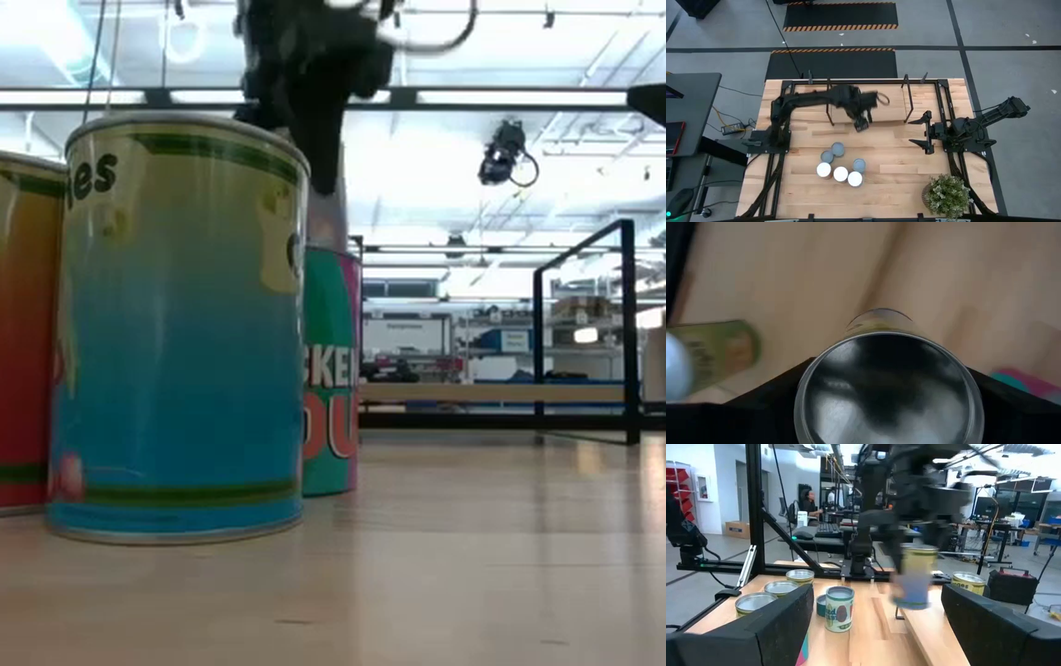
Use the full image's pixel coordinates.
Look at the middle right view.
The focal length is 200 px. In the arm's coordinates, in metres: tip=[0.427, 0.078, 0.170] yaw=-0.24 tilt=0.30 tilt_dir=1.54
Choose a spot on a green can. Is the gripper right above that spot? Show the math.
Green can: pixel (715, 357)
Going straight down, the gripper lands at: (880, 341)
Gap right in the image ≈ -0.141 m
Gap up in the image ≈ -0.003 m
Image right, in the arm's axes = (cos(yaw), sin(yaw)) = (cos(-0.24), sin(-0.24)) = (0.971, -0.238)
Image up, in the arm's axes = (-sin(yaw), cos(yaw)) = (0.238, 0.971)
Move = gap right × image right + gap up × image up = -0.141 × (0.971, -0.238) + (-0.003) × (0.238, 0.971) = (-0.138, 0.031) m
Goal = tip + move = (0.427, 0.078) + (-0.138, 0.031) = (0.289, 0.109) m
Distance to move = √((-0.138)² + 0.031²) = 0.141 m
Lined up (within 0.02 m)? 0.141 ≥ 0.02, so no
